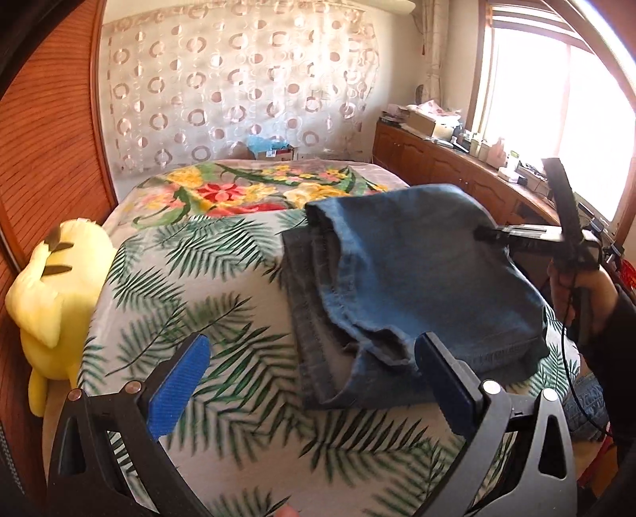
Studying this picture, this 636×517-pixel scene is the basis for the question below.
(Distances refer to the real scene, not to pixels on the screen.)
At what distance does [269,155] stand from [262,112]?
1.258 ft

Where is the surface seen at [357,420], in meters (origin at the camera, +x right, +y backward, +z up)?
(0.036, -0.164, -0.122)

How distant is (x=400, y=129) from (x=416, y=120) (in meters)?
0.183

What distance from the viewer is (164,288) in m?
0.246

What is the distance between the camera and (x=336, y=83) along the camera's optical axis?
1557 mm

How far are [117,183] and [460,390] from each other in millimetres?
2317

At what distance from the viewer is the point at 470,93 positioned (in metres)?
1.227

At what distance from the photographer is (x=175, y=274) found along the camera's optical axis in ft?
0.869

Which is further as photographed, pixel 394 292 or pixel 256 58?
pixel 256 58

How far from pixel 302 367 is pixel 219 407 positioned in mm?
76

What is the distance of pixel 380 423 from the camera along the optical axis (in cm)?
16.2

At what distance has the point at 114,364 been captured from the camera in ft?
0.543

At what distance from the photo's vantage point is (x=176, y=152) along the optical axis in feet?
5.107

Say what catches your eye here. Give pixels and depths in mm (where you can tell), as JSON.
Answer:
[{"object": "bright window", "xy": [557, 111]}, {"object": "brown slatted wall", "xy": [44, 131]}, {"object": "dark sleeve", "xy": [616, 342]}, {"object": "bed", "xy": [191, 286], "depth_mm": 253}]

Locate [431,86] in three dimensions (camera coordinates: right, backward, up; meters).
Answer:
(0.985, -1.431, 1.475)

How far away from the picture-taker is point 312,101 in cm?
164.0

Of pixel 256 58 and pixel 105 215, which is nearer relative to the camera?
pixel 105 215

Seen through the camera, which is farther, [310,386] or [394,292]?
[394,292]
